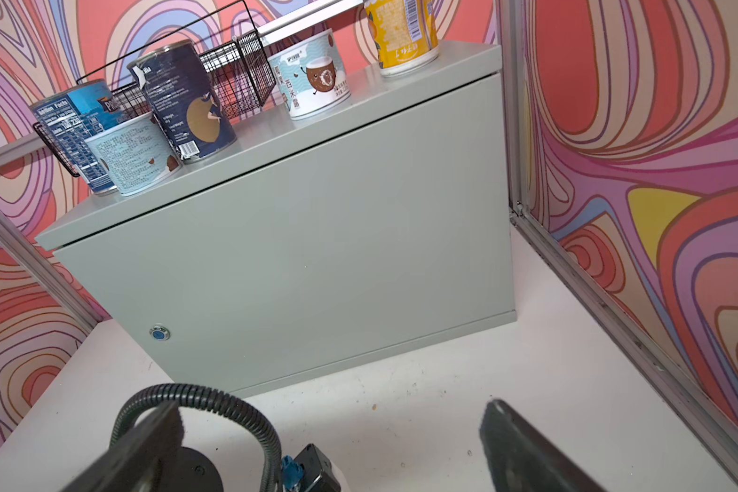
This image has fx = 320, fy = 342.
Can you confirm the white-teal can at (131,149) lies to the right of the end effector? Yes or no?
no
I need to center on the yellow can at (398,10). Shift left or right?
right
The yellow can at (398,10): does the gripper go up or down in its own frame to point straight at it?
up
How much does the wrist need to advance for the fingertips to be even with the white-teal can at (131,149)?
approximately 27.8 centimetres
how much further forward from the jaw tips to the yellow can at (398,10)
approximately 30.3 centimetres
